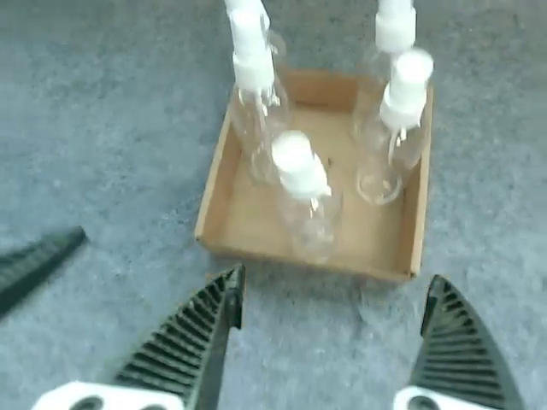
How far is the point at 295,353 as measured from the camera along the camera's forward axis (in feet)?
0.890

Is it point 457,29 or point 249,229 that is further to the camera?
point 457,29

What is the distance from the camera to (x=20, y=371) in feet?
0.932

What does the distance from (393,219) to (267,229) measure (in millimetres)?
98

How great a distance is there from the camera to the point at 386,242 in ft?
0.959

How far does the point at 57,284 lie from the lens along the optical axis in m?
0.306

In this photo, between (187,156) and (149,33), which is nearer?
(187,156)

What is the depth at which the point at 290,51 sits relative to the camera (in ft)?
1.207

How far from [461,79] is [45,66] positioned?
0.401 metres

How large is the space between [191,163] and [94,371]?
17.6cm

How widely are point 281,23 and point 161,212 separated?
8.62 inches

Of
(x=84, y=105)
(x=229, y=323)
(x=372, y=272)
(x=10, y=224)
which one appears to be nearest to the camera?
(x=229, y=323)

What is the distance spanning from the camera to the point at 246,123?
25.1 cm

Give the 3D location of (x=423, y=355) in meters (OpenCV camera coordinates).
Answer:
(0.033, 0.035, 0.090)

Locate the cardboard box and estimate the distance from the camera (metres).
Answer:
(249, 218), 0.310 metres

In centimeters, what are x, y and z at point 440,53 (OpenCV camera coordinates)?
(14.3, -13.7, 35.0)

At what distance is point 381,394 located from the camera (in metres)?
0.257

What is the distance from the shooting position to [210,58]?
1.228 ft
